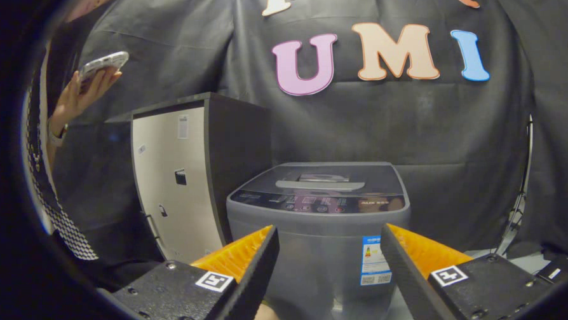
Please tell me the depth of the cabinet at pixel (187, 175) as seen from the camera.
~45.3 centimetres
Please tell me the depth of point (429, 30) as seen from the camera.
~56.6 centimetres
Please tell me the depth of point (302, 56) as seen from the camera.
~81.3 centimetres
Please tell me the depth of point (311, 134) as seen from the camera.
~83.2 centimetres
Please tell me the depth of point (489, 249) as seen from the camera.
~56.2 centimetres
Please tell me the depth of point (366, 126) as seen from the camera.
~73.8 centimetres
